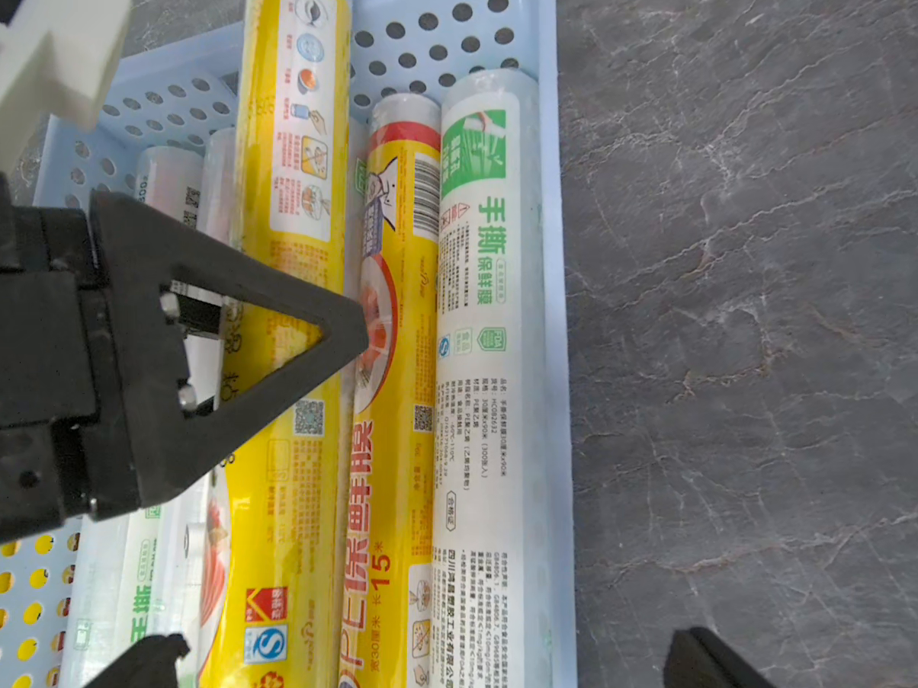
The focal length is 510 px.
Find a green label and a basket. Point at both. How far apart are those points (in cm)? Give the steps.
Green label: at (473, 147), depth ≈ 22.0 cm
Basket: at (457, 17), depth ≈ 21.7 cm
Gap in the image plane ≈ 5.1 cm
Depth gap = 22.0 - 21.7 = 0.3 cm
Total distance = √(gap in the image plane² + depth gap²) = √(5.1² + 0.3²) = 5.1 cm
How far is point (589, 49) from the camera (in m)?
0.265
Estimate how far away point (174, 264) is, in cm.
12.8
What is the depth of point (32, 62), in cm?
13.6
